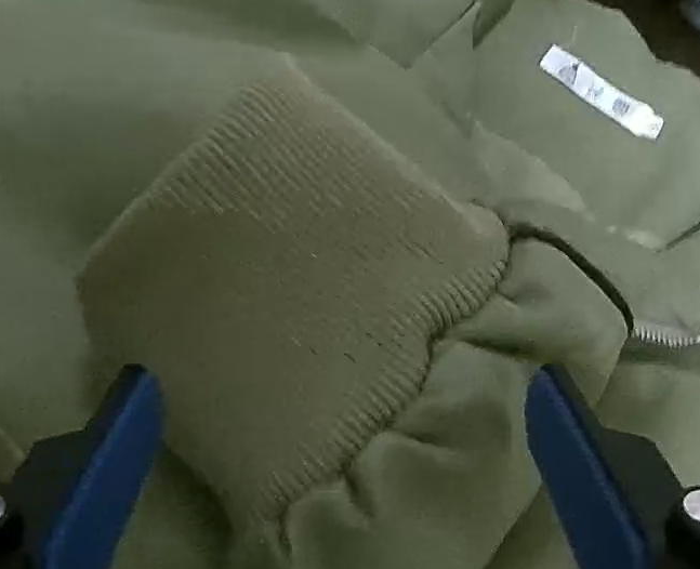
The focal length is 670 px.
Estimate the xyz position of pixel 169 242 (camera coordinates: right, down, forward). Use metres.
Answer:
(-0.036, -0.008, 0.129)

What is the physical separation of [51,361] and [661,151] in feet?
0.791

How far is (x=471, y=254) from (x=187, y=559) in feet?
0.292

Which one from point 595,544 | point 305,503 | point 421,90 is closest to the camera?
point 595,544

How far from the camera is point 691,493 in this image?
7.5cm

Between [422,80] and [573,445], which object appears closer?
[573,445]

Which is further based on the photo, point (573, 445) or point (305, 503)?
point (305, 503)

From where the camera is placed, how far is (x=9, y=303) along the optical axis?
152mm

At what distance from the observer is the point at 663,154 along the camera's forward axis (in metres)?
0.255

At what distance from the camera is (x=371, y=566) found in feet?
0.393

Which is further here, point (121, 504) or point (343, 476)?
point (343, 476)

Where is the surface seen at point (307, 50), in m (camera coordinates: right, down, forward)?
(-0.014, -0.080, 0.218)

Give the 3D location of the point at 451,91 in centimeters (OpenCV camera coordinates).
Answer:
(3.7, -7.0, 23.4)

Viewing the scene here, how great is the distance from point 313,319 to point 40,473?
2.36 inches

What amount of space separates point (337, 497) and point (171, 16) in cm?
17.4

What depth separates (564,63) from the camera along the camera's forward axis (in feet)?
0.876

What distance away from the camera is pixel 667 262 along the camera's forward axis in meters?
0.224

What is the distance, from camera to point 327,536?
4.69 inches

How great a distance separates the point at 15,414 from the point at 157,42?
12.3 cm

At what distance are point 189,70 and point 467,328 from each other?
0.119m

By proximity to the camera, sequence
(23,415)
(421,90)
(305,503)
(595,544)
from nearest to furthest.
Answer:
(595,544), (305,503), (23,415), (421,90)

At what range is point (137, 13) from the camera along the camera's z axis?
21.1cm

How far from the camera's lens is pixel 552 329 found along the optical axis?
0.420ft
